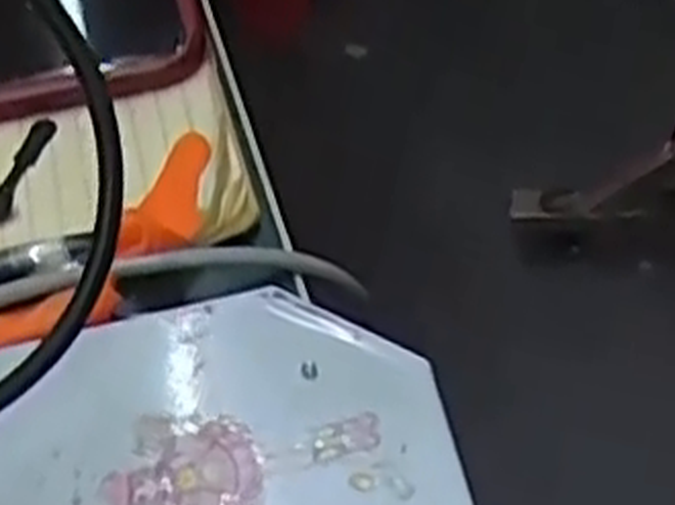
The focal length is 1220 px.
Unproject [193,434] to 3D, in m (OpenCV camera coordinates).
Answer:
(-0.036, 0.046, 0.307)

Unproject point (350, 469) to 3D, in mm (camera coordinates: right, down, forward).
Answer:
(3, 53, 298)

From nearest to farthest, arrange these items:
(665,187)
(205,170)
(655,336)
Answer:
(205,170), (665,187), (655,336)

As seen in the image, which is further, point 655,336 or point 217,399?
point 655,336

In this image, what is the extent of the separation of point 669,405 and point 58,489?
112.8 centimetres

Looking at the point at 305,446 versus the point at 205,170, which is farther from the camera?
the point at 205,170

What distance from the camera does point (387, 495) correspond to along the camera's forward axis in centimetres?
29.2

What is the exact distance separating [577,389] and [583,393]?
1.7cm

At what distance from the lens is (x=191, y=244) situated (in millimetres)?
349

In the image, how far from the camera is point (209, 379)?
31.7 centimetres

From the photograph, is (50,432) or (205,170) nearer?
(50,432)

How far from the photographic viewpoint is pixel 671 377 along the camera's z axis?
1.300m

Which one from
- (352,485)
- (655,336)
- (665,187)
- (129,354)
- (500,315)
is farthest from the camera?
(500,315)

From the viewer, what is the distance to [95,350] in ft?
1.069

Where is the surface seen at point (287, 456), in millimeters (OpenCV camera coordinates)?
(-12, 51, 302)

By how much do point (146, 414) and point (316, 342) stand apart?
0.155 ft

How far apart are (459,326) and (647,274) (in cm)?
26.5

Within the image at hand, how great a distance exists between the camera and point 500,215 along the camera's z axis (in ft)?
4.241

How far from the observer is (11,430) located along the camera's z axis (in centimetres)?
31.2

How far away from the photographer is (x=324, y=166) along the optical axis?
155.0 centimetres

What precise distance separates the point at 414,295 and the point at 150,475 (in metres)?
1.135

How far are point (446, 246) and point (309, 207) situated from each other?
32.3cm

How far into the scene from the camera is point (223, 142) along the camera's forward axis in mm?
382
